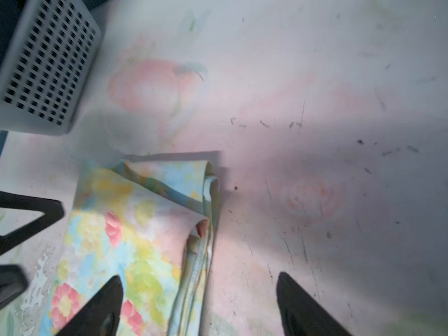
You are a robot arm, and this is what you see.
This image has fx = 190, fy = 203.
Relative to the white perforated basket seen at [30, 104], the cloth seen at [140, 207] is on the right in the image.
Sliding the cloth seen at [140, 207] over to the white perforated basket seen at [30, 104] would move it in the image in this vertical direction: up.
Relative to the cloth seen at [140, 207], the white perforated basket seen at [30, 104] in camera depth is farther.
